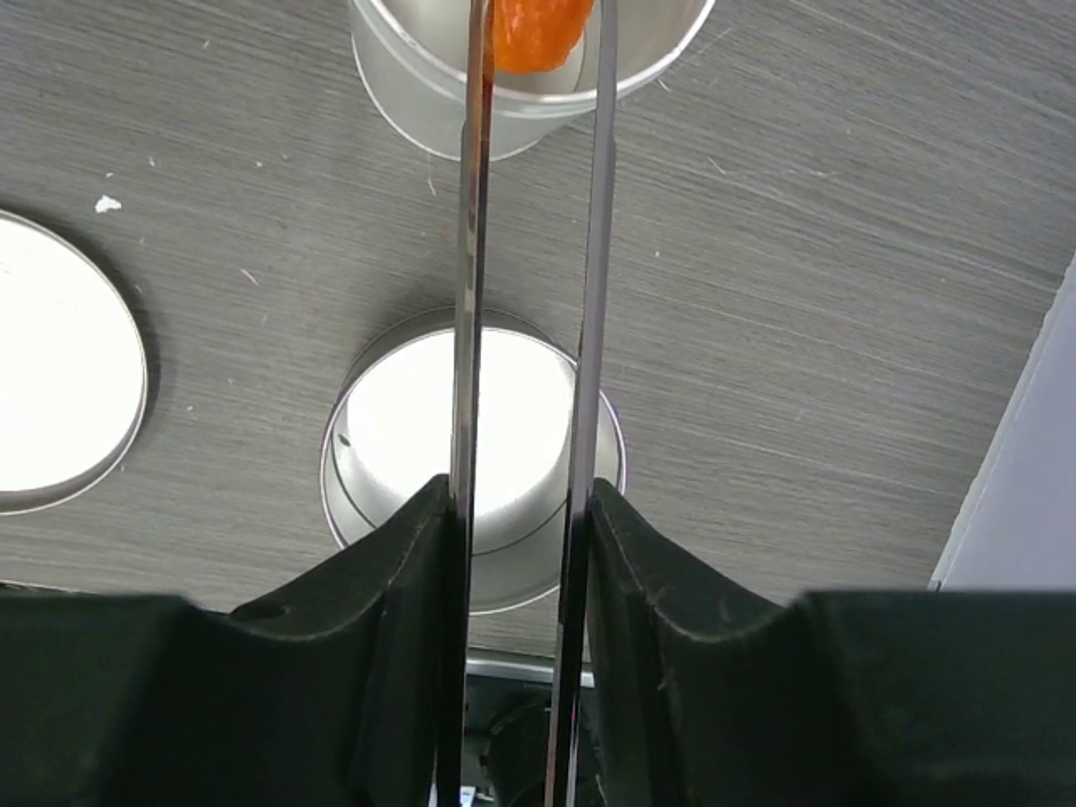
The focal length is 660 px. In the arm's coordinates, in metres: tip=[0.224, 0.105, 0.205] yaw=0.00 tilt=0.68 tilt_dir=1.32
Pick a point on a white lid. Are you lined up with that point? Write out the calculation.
White lid: at (73, 357)
Where the gripper would land if it went straight down: (450, 367)
Gap right in the image ≈ -0.173 m
Gap up in the image ≈ 0.010 m
Image right, in the arm's axes = (cos(yaw), sin(yaw)) = (cos(0.00), sin(0.00)) = (1.000, 0.000)
Image up, in the arm's axes = (-sin(yaw), cos(yaw)) = (0.000, 1.000)
Move = gap right × image right + gap up × image up = -0.173 × (1.000, 0.000) + 0.010 × (0.000, 1.000) = (-0.173, 0.010) m
New position = tip + move = (0.224, 0.105) + (-0.173, 0.010) = (0.051, 0.115) m
Distance to move = √((-0.173)² + 0.010²) = 0.173 m
Lined up (within 0.02 m)? 0.173 ≥ 0.02, so no
